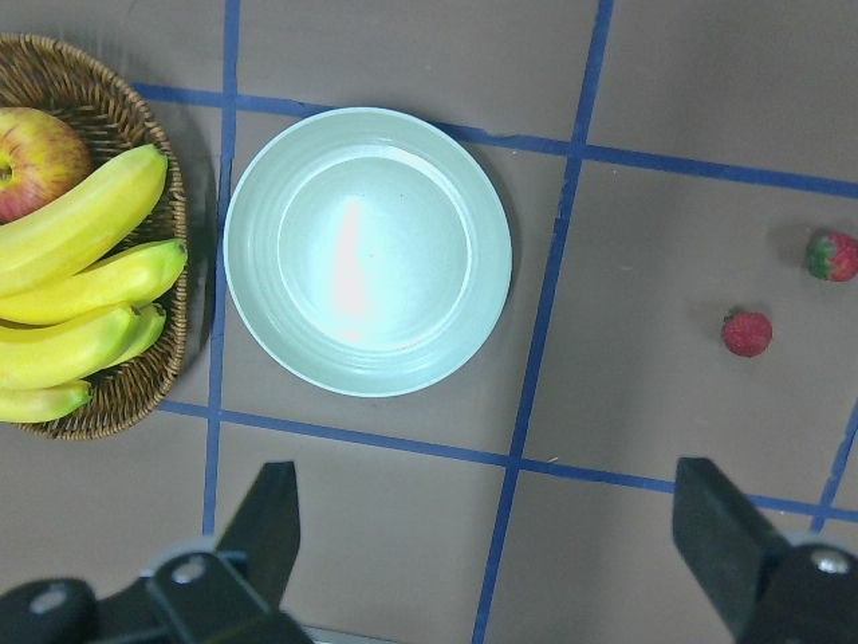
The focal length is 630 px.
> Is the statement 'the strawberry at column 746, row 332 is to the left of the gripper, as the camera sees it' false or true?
false
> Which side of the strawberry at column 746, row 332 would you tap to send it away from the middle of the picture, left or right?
left
